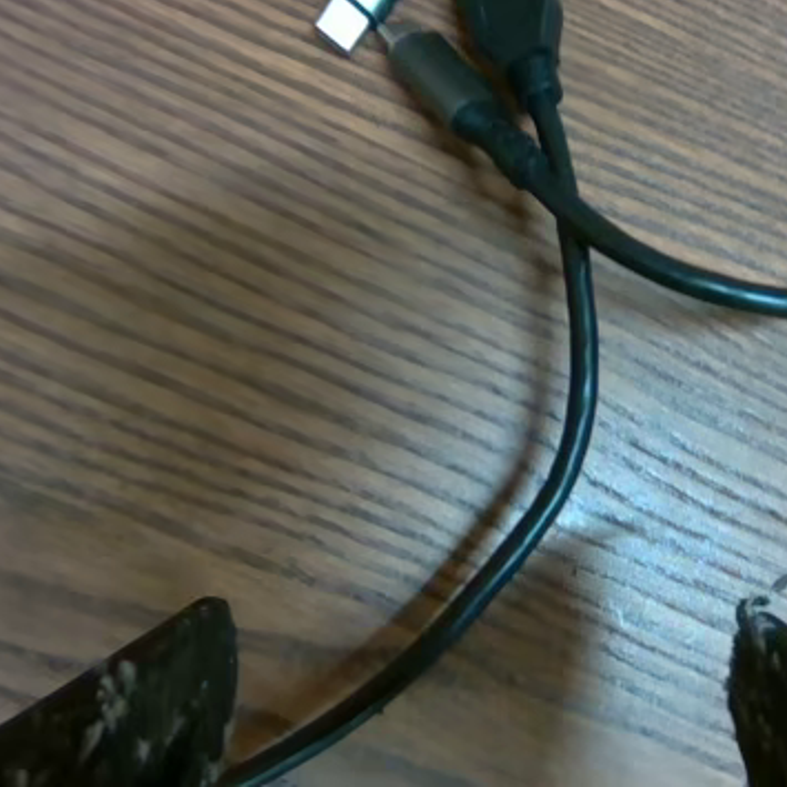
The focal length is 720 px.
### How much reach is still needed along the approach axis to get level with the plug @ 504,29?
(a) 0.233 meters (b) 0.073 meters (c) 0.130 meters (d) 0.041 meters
b

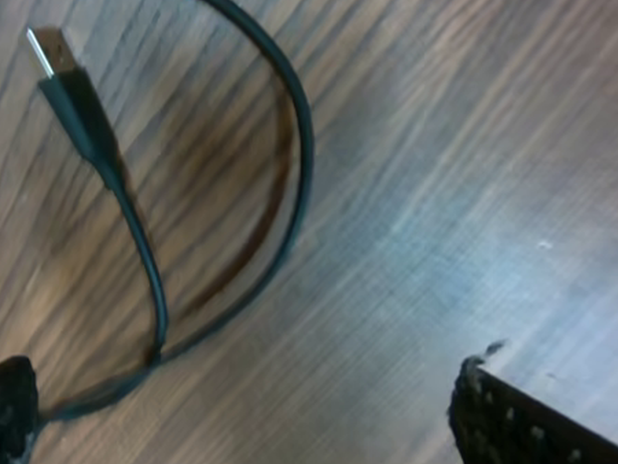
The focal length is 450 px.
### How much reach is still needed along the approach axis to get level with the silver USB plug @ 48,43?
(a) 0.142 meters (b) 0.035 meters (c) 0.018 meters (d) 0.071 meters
d

